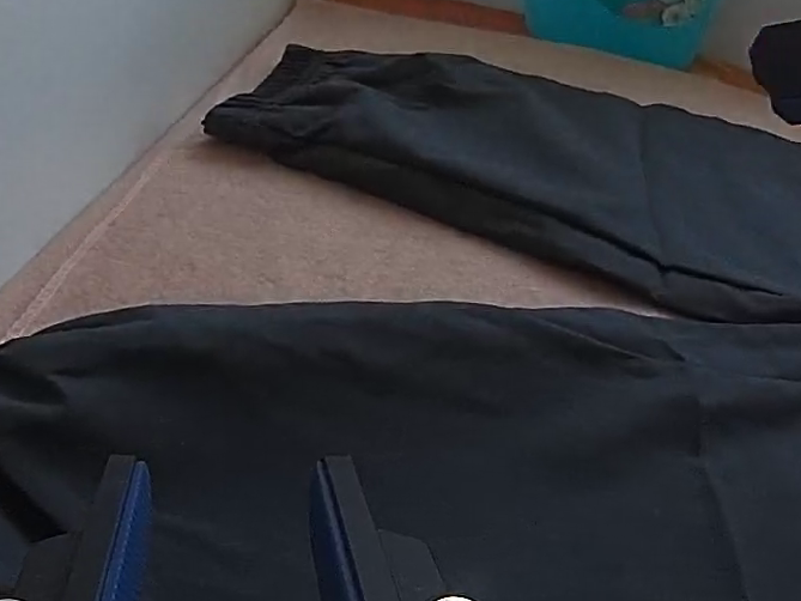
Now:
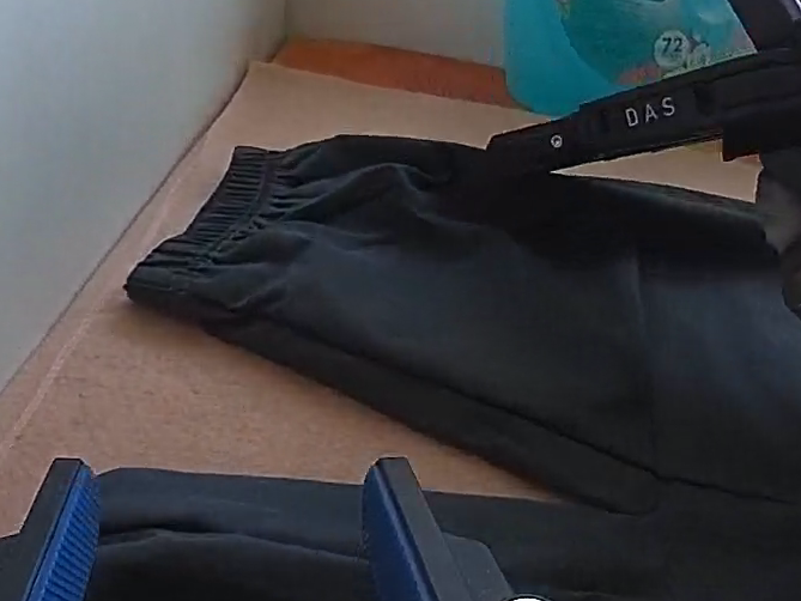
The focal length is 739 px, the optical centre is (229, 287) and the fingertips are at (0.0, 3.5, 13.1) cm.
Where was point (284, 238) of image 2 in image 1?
[337, 87]
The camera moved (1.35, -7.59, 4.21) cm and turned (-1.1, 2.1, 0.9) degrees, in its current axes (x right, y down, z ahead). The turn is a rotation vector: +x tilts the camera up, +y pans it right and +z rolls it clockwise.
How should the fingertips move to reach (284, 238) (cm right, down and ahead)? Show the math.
In image 1: (337, 87)
Lens distortion: small
Without the rotation = (337, 87) rotated by (1.1, -2.1, -0.9) degrees = (307, 71)
Shift in y = 71 − 238 = -167 px
Pixels from centre = 71 − 287 = -216 px
Depth = (focal length × move down − pixels from centre × move ahead) / shift = (739 × (-7.59) − (-216) × 4.21) / (-167) = (-5609.01 − (-909.36)) / (-167) = -4699.65 / (-167) = 28.1 cm
Right of the camera = (x − centre x) × depth / focal length = (284 − 229) × 28.1 / 739 = 2.1 cm
Down from the camera = (y − centre y) × depth / focal length = (238 − 287) × 28.1 / 739 = -1.9 cm
From the fingertips = (right, down, depth) − fingertips = (2.1, -1.9, 28.1) − (0.0, 3.5, 13.1) = (2.1, -5.4, 15.0) cm
Between the fingers? no
